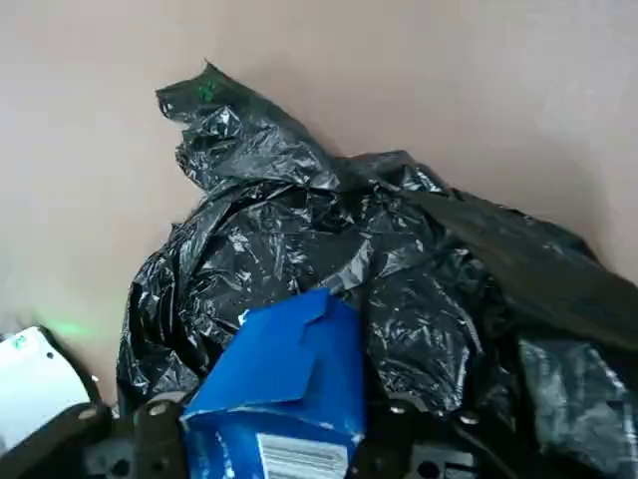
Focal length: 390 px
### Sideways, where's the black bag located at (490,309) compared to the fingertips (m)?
Right: 0.096 m

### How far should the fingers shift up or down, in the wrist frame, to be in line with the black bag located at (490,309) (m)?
Up: 0.011 m

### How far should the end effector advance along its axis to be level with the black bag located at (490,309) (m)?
0.049 m

